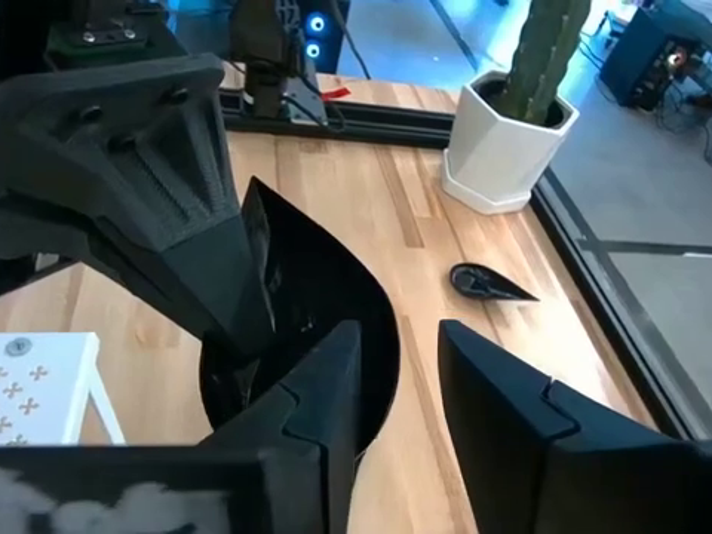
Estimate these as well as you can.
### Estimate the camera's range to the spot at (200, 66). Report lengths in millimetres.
Maybe 124 mm.

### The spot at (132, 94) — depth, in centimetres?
Close to 11.3 cm.

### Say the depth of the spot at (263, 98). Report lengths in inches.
Depth: 24.5 in.

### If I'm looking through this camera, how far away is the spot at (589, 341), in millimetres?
Approximately 522 mm.

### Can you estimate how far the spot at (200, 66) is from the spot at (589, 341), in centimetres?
Looks like 51.4 cm.

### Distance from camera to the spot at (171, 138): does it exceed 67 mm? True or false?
True.

